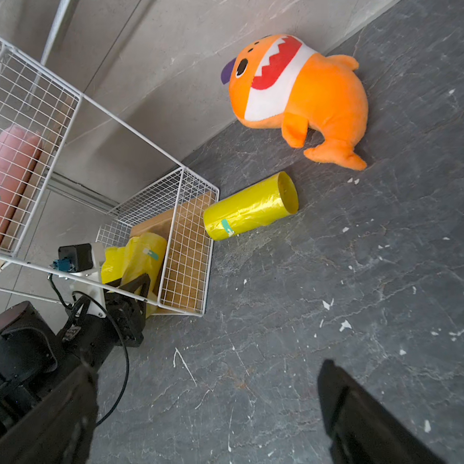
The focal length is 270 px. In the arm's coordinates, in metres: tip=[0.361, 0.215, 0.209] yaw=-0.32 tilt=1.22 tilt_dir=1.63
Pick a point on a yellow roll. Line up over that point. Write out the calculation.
Yellow roll: pixel (266, 201)
Where the gripper would land: (395, 401)
Error right in the image ≈ -0.062 m
Error up in the image ≈ 0.191 m
Image right, in the arm's axes = (cos(yaw), sin(yaw)) = (cos(-0.32), sin(-0.32)) = (0.949, -0.315)
Image up, in the arm's axes = (-sin(yaw), cos(yaw)) = (0.315, 0.949)
Move = error right × image right + error up × image up = -0.062 × (0.949, -0.315) + 0.191 × (0.315, 0.949) = (0.001, 0.201) m
Target = tip + move = (0.361, 0.215) + (0.001, 0.201) = (0.362, 0.416) m
Length of the move = √(0.001² + 0.201²) = 0.201 m
Already lined up (within 0.02 m)? 0.201 ≥ 0.02, so no
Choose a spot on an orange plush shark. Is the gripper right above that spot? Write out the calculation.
Orange plush shark: pixel (295, 89)
Where the gripper would land: (395, 401)
Error right in the image ≈ 0.014 m (measured in the arm's xy plane; from this camera angle, the point appears left of the landing spot)
Error up in the image ≈ 0.288 m
Image right, in the arm's axes = (cos(yaw), sin(yaw)) = (cos(-0.32), sin(-0.32)) = (0.949, -0.315)
Image up, in the arm's axes = (-sin(yaw), cos(yaw)) = (0.315, 0.949)
Move = error right × image right + error up × image up = 0.014 × (0.949, -0.315) + 0.288 × (0.315, 0.949) = (0.104, 0.269) m
Target = tip + move = (0.361, 0.215) + (0.104, 0.269) = (0.465, 0.484) m
Length of the move = √(0.104² + 0.269²) = 0.288 m
Lined up (within 0.02 m)? 0.288 ≥ 0.02, so no
